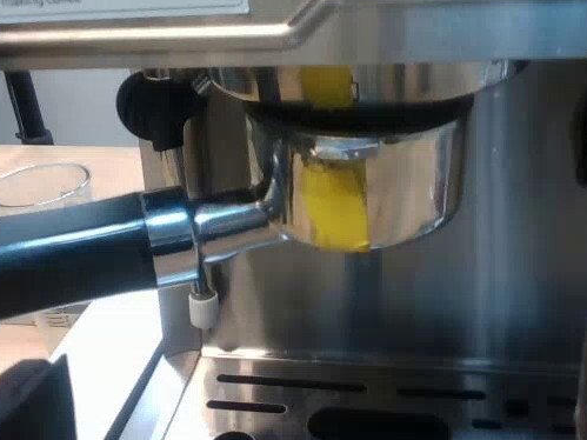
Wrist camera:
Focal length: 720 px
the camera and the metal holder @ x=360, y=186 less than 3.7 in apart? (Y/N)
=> N
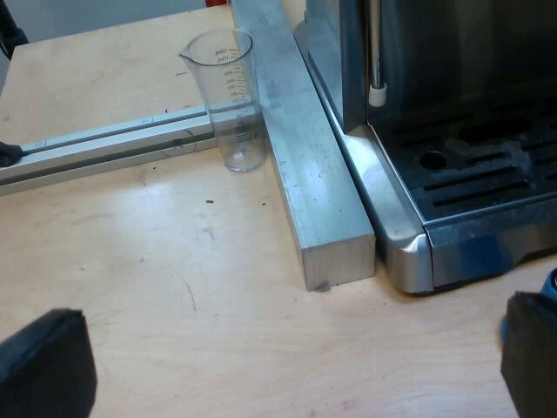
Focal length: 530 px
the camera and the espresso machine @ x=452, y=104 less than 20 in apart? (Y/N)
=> Y
